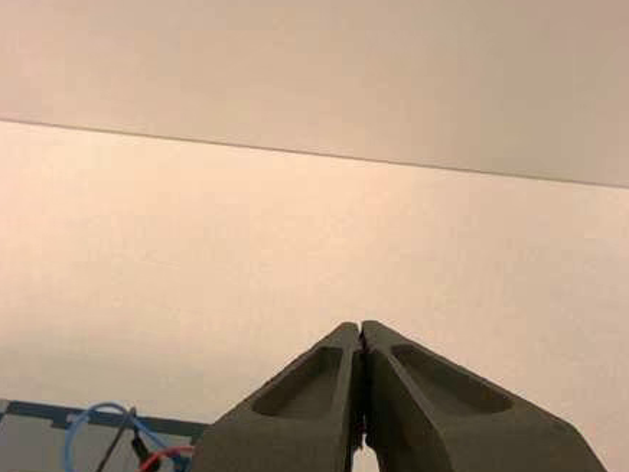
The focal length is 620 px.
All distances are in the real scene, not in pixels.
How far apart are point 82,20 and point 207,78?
0.475 ft

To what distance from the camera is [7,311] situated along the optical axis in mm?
592

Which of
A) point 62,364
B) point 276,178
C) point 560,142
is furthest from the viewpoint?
point 276,178

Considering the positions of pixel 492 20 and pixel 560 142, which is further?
pixel 560 142

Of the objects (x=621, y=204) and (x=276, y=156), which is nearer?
(x=621, y=204)

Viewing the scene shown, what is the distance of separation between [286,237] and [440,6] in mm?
265

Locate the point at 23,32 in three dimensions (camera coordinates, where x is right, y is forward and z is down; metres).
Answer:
(-0.328, 0.694, -0.230)

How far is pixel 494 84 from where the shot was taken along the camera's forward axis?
1.952 feet

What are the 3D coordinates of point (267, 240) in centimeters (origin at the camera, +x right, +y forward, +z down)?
(-4.8, 63.0, 0.5)

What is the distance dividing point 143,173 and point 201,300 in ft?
0.678

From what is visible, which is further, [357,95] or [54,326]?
[357,95]

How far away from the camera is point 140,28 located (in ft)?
2.133

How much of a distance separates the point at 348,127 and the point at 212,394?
322 mm

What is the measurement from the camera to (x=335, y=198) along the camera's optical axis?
664mm

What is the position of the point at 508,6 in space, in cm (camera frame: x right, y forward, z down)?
(17.1, 53.8, -20.2)

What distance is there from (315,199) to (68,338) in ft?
0.924

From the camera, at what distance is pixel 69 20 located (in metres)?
0.667

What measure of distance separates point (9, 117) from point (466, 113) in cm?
57.8

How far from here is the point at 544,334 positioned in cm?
53.3

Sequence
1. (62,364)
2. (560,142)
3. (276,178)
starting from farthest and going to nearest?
(276,178)
(560,142)
(62,364)

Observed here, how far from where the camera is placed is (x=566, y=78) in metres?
0.572

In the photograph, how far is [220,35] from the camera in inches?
24.93

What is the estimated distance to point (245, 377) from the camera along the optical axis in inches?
20.71
